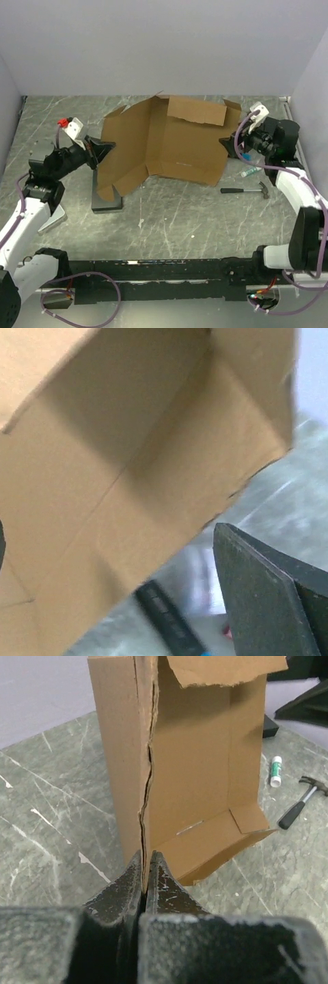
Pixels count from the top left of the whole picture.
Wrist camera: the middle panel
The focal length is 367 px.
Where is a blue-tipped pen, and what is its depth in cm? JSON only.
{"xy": [172, 624], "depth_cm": 30.7}
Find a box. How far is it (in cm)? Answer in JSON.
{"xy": [79, 455], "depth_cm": 22.3}
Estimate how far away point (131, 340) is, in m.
0.172
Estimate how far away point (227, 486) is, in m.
0.153
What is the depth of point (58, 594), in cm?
27.3
